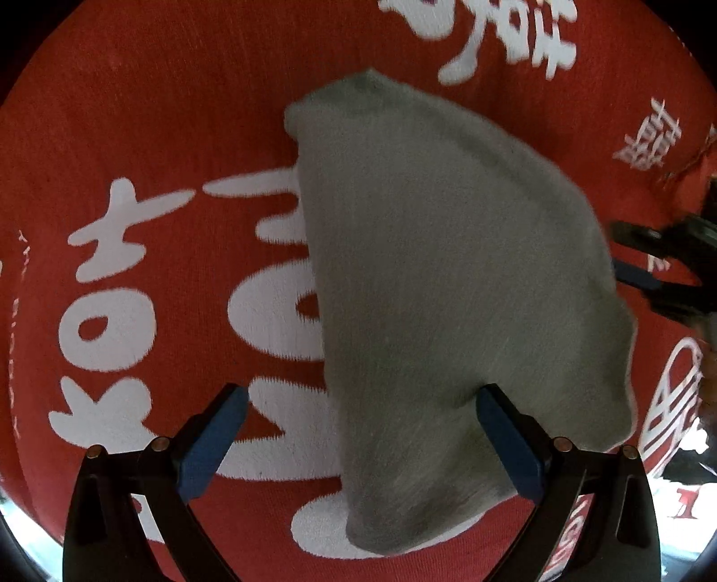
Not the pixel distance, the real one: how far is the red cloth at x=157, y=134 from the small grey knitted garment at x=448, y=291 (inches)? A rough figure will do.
11 in

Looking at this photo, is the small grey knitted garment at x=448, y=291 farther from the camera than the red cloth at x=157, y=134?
no

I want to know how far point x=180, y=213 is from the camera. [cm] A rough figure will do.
16 cm

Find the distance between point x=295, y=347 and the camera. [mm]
147 mm

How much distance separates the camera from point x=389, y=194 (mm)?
136 mm

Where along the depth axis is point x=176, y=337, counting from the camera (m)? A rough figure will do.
0.14 m

